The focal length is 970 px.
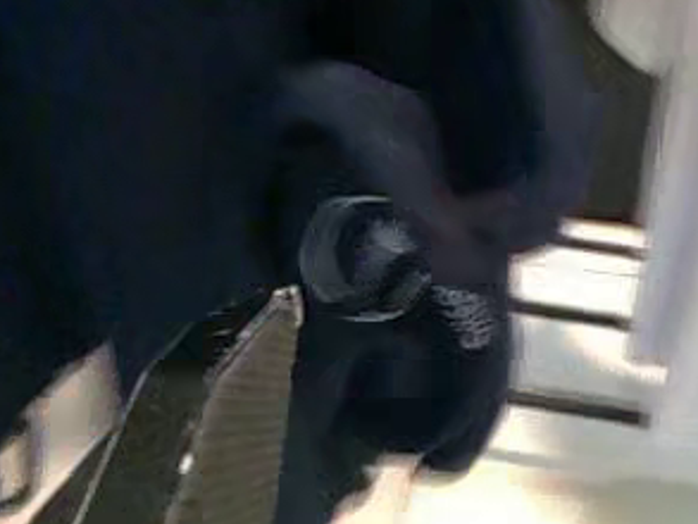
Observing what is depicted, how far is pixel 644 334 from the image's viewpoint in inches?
28.08

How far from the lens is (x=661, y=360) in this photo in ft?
2.299

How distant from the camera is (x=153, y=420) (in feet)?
0.290

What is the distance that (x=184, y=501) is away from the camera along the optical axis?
0.256 feet

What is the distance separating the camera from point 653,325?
0.700 meters
